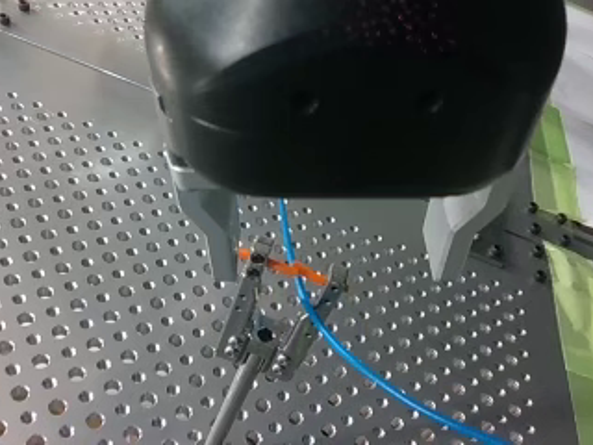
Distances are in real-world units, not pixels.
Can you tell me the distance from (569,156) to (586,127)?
9.3 centimetres

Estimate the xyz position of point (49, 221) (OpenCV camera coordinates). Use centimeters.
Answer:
(-15.8, -0.1, 36.0)

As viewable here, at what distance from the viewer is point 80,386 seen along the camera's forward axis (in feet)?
0.96

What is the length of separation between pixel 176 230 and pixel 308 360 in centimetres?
12.6

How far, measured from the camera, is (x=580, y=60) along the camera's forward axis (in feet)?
2.74

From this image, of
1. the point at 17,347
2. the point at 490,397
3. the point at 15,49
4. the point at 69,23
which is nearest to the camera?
the point at 17,347

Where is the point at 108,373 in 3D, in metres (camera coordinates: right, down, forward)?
(-0.102, 0.082, 0.303)

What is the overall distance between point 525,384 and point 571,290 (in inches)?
4.68

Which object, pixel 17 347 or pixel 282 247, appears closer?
pixel 17 347

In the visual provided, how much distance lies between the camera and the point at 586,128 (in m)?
0.68

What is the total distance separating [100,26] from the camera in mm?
526

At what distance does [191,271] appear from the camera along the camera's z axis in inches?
14.47

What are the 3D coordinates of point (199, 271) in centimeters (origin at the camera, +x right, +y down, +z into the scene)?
(-6.4, 3.2, 36.7)

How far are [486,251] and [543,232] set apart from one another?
8.4 centimetres

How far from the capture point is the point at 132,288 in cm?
34.5

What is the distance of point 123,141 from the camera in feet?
1.42

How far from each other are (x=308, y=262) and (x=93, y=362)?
0.538ft

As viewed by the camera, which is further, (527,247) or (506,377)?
(527,247)

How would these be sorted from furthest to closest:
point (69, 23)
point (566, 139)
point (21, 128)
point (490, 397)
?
1. point (566, 139)
2. point (69, 23)
3. point (21, 128)
4. point (490, 397)

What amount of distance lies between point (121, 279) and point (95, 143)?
0.413ft

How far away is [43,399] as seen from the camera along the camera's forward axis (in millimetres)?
284

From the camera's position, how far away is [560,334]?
42.6 centimetres
